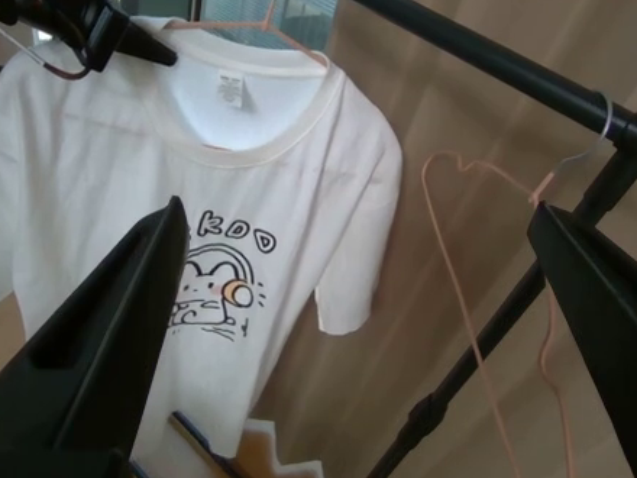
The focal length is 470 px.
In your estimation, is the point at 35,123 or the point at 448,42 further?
the point at 35,123

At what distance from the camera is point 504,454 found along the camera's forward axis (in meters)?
0.80

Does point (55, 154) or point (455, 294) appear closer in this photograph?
point (55, 154)

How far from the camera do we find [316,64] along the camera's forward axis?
1.652ft

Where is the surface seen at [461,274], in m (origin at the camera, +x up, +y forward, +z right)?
(-0.053, 0.701, 0.215)

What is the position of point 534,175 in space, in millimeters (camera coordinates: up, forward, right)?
(77, 566, 265)

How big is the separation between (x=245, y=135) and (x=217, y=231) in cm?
14.6

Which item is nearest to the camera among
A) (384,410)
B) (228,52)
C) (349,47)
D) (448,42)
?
(448,42)

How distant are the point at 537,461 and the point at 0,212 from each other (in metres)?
0.84

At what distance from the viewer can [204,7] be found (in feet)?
3.41

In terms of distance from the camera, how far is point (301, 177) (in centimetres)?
59.7

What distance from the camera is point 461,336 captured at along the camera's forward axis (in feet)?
2.37

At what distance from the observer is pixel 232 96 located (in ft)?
1.72

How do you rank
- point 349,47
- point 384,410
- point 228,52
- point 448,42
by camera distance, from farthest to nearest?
point 384,410 → point 349,47 → point 228,52 → point 448,42

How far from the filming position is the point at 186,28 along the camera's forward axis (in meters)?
0.47

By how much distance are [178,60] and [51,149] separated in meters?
0.18

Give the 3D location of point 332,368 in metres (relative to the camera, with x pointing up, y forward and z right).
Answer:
(-0.272, 0.986, 0.030)

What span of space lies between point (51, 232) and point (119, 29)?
31.8cm

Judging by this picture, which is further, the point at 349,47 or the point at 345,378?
the point at 345,378

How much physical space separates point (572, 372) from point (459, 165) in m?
0.33

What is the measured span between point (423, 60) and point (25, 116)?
18.26 inches

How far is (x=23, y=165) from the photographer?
0.52m

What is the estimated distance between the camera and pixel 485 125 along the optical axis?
58.4cm
